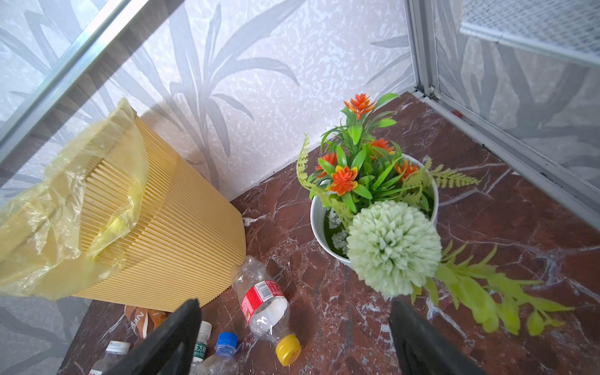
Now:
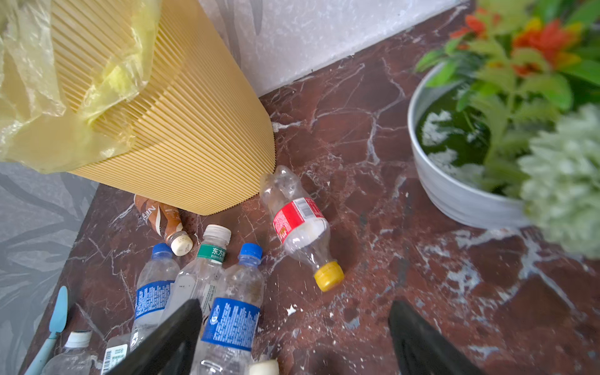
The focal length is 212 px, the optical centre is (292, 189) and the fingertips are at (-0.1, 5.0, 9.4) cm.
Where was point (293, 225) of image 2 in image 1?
[255, 307]
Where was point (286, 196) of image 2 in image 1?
[250, 282]
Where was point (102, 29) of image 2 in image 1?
[109, 200]
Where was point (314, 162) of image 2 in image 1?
[277, 247]
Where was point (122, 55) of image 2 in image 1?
[121, 210]
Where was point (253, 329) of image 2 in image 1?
out of view
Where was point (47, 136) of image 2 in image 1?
[63, 272]
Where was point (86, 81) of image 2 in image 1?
[95, 230]
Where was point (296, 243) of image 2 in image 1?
[260, 324]
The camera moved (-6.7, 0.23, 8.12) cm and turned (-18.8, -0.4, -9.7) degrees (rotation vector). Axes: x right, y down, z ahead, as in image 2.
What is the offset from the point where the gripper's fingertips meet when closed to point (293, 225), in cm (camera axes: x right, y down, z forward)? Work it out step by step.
Same point in image 1: (255, 307)
Lens distortion: small
Without the rotation = (255, 307) rotated by (18.8, 0.4, 9.7) degrees = (249, 221)
Shift in x = 249 - 293 = -44 px
Pixels from centre = 249 - 292 = -43 px
Depth = (focal length * move right - pixels from centre * move ahead) / shift = (212 * (-6.7) - (-43) * 8.12) / (-44) = (-1420.4 - (-349.16)) / (-44) = -1071.24 / (-44) = 24.3 cm
Right of the camera ≈ 0.1 cm
Down from the camera ≈ 3.9 cm
Offset = (right, down, depth) - fingertips = (0.1, 3.9, 24.3) - (-0.1, 5.0, 9.4) = (0.2, -1.1, 14.9) cm
Is that point where the fingertips would close? no
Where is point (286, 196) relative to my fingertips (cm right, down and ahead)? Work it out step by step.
Same point in image 1: (250, 282)
Lens distortion: small
Without the rotation = (250, 282) rotated by (18.8, 0.4, 9.7) degrees = (246, 200)
Shift in x = 246 - 286 = -40 px
Pixels from centre = 246 - 292 = -46 px
Depth = (focal length * move right - pixels from centre * move ahead) / shift = (212 * (-6.7) - (-46) * 8.12) / (-40) = (-1420.4 - (-373.52)) / (-40) = -1046.88 / (-40) = 26.2 cm
Right of the camera = (x - centre x) * depth / focal length = (286 - 292) * 26.2 / 212 = -0.7 cm
Down from the camera = (y - centre y) * depth / focal length = (196 - 189) * 26.2 / 212 = 0.9 cm
Offset = (right, down, depth) - fingertips = (-0.7, 0.9, 26.2) - (-0.1, 5.0, 9.4) = (-0.6, -4.1, 16.8) cm
Is that point where the fingertips would close? no
